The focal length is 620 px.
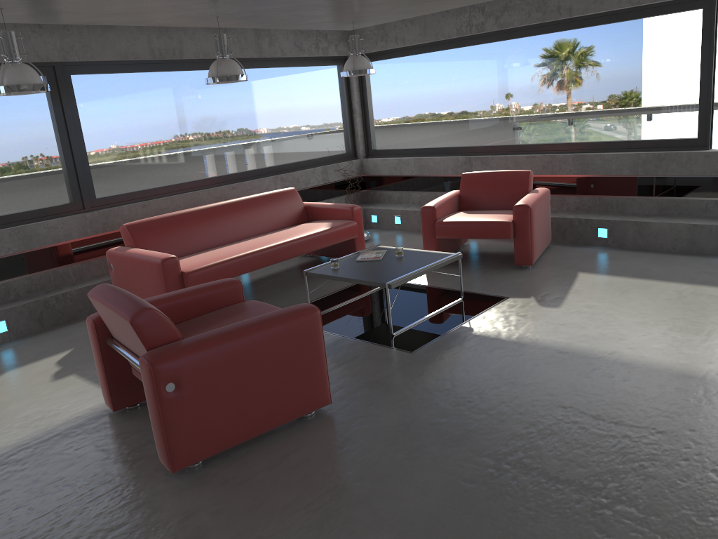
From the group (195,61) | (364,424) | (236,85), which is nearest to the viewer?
(364,424)

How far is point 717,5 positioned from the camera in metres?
6.08

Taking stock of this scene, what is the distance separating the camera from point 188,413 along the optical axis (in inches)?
125

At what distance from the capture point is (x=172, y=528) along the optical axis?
9.27 ft

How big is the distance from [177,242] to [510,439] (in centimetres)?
413

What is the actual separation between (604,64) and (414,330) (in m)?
4.09

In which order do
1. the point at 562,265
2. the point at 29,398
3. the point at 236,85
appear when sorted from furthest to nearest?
the point at 236,85 > the point at 562,265 > the point at 29,398

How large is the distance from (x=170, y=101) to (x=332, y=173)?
2.61 m

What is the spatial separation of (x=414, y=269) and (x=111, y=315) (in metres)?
2.48

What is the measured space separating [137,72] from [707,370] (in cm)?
614

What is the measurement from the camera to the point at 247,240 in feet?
21.6

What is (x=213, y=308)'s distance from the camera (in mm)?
4274

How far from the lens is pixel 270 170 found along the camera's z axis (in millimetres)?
8258

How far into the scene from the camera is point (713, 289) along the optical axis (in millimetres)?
5170

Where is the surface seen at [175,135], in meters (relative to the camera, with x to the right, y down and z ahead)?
(-2.13, -1.56, 7.24)

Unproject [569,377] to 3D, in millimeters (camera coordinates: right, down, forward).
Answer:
(1315, 676, 3880)

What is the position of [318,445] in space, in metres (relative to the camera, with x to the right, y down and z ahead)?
(-0.22, 0.96, 3.40)

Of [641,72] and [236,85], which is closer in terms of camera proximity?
[641,72]

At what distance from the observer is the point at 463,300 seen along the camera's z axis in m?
5.55

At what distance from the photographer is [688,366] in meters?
3.87

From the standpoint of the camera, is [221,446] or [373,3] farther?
[373,3]

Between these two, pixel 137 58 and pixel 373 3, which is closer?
pixel 373 3

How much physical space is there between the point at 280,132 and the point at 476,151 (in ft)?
8.65
